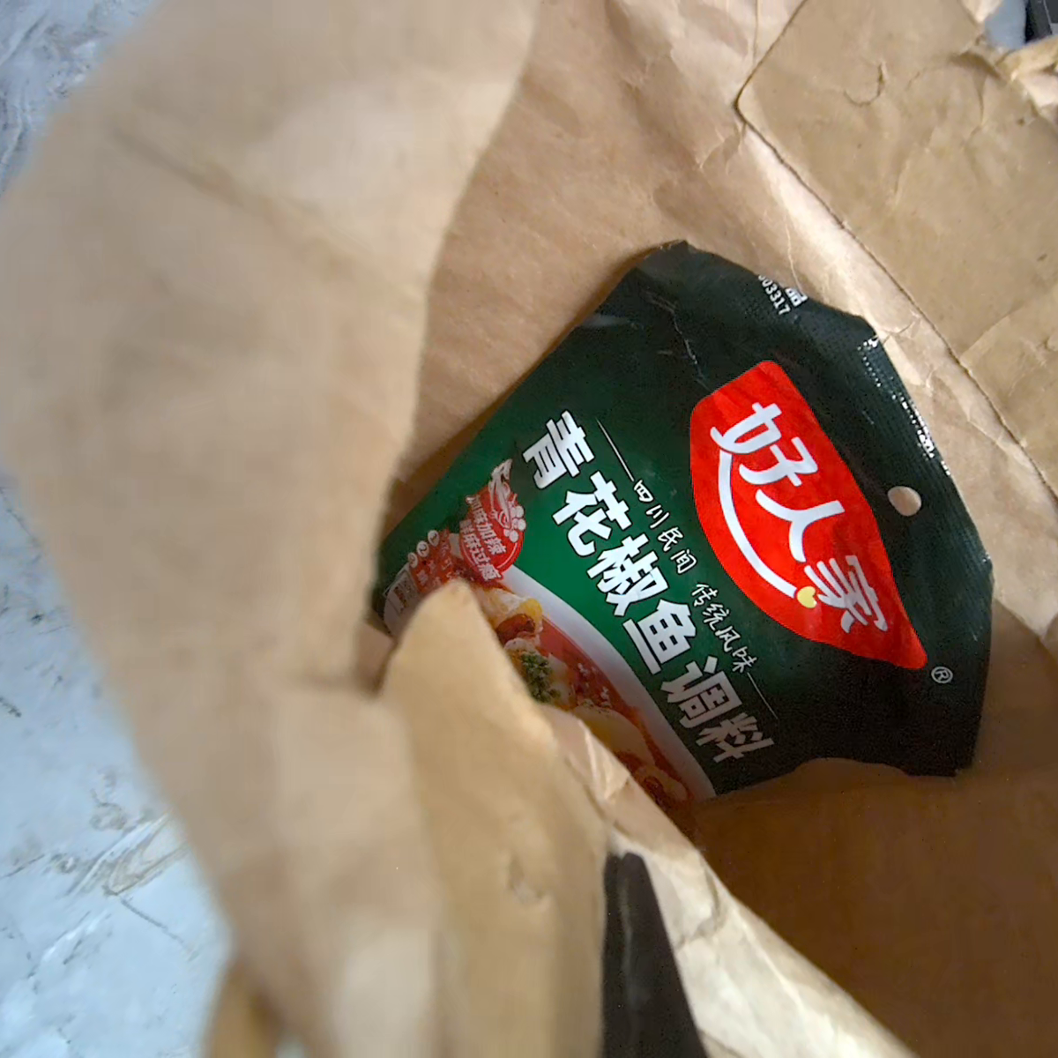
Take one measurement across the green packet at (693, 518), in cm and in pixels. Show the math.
Physical size ~ 18.0 cm
Endpoints: (508, 399), (981, 704)
Apparent size = sqrt((981 - 508)**2 + (704 - 399)**2) = 563 px
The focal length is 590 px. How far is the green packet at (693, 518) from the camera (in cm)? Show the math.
Depth = focal length * physical size / apparent size = 590 * 18.0 / 563 = 18.9 cm
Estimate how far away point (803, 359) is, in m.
0.18
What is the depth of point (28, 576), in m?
0.31
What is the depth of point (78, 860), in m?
0.29
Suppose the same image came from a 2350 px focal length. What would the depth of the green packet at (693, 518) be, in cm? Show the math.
Depth = focal length * physical size / apparent size = 2350 * 18.0 / 563 = 75.1 cm
